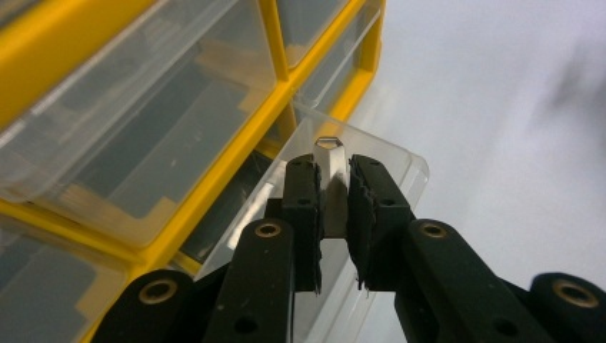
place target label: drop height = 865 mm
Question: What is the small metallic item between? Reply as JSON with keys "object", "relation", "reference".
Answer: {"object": "small metallic item", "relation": "between", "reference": "black gripper jaws"}

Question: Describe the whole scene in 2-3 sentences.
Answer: A black two-jaw gripper is holding a small silvery piece over an open clear plastic drawer. The drawer sticks out of a yellow-framed organizer with other clear drawers on the left. The surface on the right is pale and mostly empty, with a dark blur near the edge.

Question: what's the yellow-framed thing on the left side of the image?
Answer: organizer with clear plastic drawers

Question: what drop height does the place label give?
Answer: 865 mm

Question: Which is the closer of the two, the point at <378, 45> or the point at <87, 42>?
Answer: the point at <87, 42>

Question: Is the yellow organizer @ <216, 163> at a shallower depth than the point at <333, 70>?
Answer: yes

